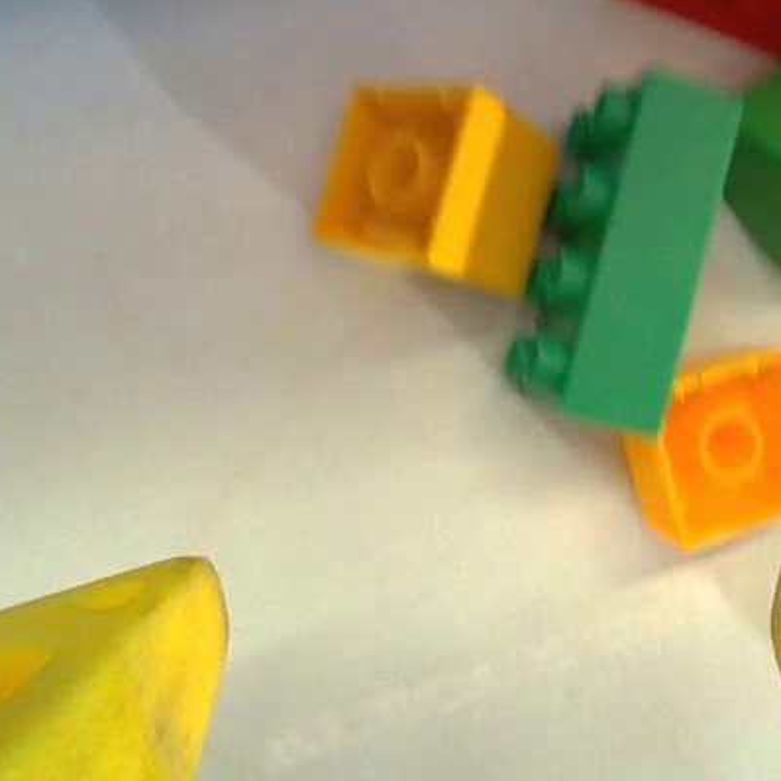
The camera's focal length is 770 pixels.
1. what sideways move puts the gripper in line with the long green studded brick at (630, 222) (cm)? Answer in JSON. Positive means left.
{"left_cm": -2.3}
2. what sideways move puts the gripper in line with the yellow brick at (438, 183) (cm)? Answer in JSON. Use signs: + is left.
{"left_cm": 1.0}
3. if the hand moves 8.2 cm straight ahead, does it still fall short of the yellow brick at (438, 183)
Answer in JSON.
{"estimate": false}
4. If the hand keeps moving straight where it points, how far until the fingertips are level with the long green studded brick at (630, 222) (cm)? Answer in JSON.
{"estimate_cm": 5.8}
